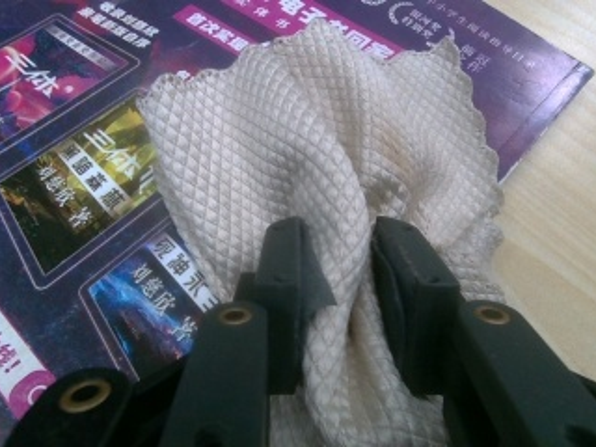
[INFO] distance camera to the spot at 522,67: 15.4 centimetres.
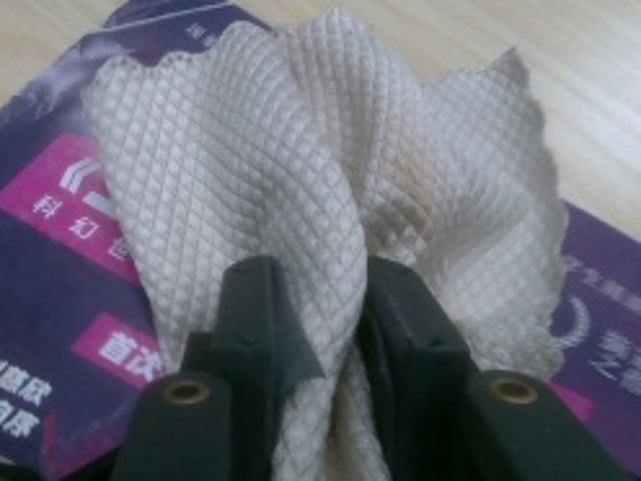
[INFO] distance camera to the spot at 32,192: 12.2 centimetres.
